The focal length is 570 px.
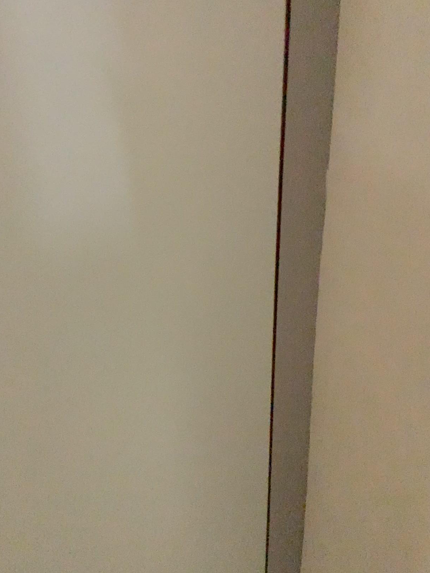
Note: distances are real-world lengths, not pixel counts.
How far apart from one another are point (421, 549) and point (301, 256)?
28 cm

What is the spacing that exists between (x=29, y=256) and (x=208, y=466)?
0.34m

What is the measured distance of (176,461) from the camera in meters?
0.67

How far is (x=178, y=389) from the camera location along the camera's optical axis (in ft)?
2.06

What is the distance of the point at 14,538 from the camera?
0.66 m

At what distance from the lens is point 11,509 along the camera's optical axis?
2.09 ft

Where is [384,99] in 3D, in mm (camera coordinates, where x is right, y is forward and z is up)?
(130, 432, 143)

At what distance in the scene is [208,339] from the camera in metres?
0.61

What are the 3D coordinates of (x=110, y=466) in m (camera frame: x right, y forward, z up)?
(-0.12, 0.65, -0.20)

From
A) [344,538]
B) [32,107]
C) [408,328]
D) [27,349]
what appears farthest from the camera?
[344,538]

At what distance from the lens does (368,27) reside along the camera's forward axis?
1.45 feet

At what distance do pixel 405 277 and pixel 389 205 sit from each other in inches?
2.3

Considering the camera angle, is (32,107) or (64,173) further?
(64,173)

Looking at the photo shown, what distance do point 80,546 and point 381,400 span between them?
0.42 m

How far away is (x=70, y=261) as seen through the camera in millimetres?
529

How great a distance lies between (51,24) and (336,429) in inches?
18.4

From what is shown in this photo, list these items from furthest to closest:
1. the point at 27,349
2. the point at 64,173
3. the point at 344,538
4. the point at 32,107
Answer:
the point at 344,538, the point at 27,349, the point at 64,173, the point at 32,107

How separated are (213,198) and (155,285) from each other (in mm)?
105

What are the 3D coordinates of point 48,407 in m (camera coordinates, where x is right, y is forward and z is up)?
(-0.17, 0.59, -0.13)

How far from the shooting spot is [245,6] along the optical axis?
0.47m

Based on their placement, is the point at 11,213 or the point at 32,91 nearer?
the point at 32,91

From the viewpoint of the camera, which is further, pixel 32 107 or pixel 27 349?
pixel 27 349

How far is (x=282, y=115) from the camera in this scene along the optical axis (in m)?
0.51
